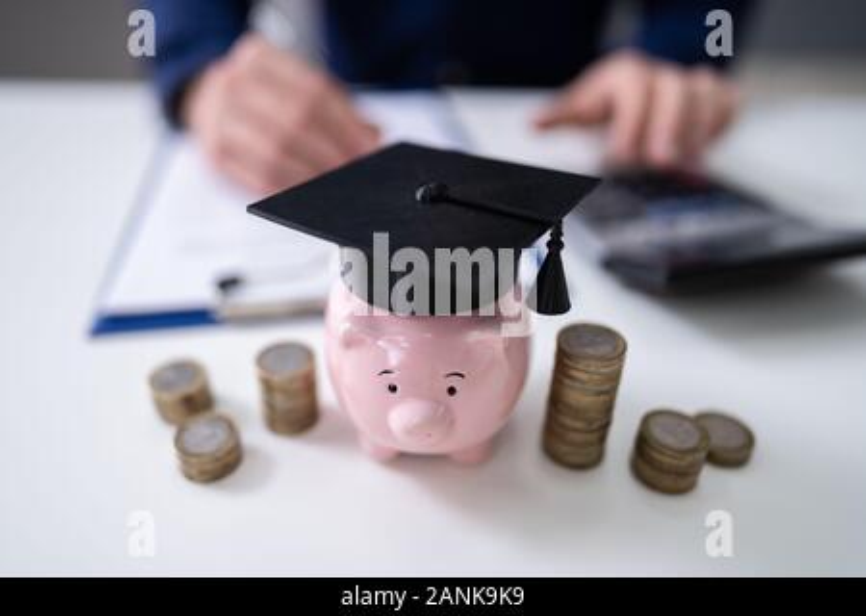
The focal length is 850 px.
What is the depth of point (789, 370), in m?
0.408
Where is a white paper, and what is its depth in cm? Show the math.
Location: (229, 235)
Edges: (99, 308), (449, 120)
Size in the image = √((449 - 99)² + (308 - 120)²) = 397 px
Physical size ≈ 23.2 cm
Distance from the camera = focal length · physical size / size in the image = 850 · 23.2 / 397 = 49.7 cm
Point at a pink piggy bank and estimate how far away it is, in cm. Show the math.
Location: (422, 378)
Edges: (326, 349), (512, 405)
Size in the image = √((512 - 326)² + (405 - 349)²) = 194 px
Physical size ≈ 7.2 cm
Distance from the camera = focal length · physical size / size in the image = 850 · 7.2 / 194 = 31.5 cm
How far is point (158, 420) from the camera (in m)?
0.377
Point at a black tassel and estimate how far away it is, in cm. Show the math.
Location: (551, 280)
Edges: (547, 312), (557, 224)
Size in the image = √((557 - 547)² + (312 - 224)²) = 89 px
Physical size ≈ 3.3 cm
Distance from the camera = focal length · physical size / size in the image = 850 · 3.3 / 89 = 31.5 cm
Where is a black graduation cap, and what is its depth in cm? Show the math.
Location: (435, 216)
Edges: (247, 208), (559, 228)
Size in the image = √((559 - 247)² + (228 - 208)²) = 313 px
Physical size ≈ 11.4 cm
Distance from the camera = focal length · physical size / size in the image = 850 · 11.4 / 313 = 31.0 cm
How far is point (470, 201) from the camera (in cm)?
30.7
